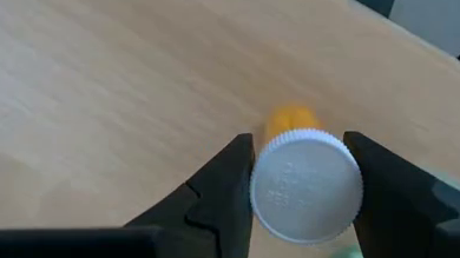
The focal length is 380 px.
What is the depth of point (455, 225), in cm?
5.8
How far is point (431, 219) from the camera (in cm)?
6.1
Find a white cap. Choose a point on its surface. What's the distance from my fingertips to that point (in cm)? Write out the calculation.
Where the fingertips would meet: pixel (304, 147), depth: about 10.9 cm
White cap: pixel (304, 186), depth: about 8.4 cm
Ahead = object depth - fingertip depth = 8.4 - 10.9 = -2.5 cm
Right of the fingertips: about -0.2 cm
Down from the fingertips: about 0.4 cm
Total distance = sqrt(ahead^2 + right^2 + down^2) = sqrt((-2.5)^2 + (-0.2)^2 + 0.4^2) = 2.5 cm
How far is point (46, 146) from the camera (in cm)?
14.0
